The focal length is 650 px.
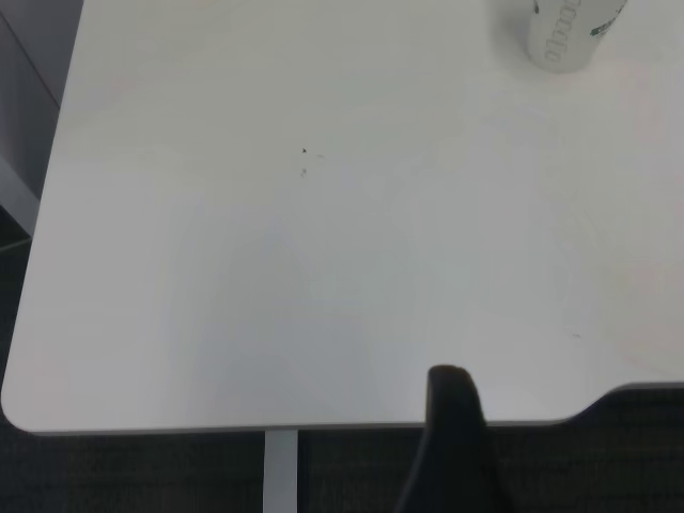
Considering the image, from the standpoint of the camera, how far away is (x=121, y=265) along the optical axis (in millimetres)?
537

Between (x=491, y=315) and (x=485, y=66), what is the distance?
0.250 m

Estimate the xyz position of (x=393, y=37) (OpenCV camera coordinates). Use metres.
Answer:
(0.043, -0.219, 0.634)

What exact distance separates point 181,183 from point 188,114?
73 millimetres

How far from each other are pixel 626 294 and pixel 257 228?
0.301 m

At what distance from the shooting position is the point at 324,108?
0.600 meters

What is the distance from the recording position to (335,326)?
1.676 ft

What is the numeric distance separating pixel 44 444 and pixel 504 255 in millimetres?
1283

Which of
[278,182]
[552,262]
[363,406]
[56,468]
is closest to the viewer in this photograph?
[363,406]

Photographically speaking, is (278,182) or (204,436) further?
(204,436)

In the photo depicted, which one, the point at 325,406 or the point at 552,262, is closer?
the point at 325,406

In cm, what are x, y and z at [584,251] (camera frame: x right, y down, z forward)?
(19.0, -1.0, 53.4)

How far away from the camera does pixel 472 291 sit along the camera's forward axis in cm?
52.1

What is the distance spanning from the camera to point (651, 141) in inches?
22.73

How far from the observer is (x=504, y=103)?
59.9 cm

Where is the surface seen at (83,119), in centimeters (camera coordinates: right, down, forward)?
(-24.1, -13.2, 60.0)

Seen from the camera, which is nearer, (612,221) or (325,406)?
(325,406)

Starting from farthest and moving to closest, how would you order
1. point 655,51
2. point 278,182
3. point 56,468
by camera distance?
point 56,468 > point 655,51 > point 278,182

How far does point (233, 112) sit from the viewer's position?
60.0 cm

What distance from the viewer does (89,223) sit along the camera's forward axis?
554 millimetres

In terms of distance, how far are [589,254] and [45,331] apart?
0.435m

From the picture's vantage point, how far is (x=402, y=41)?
0.632 m

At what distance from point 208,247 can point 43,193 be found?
15.5 centimetres
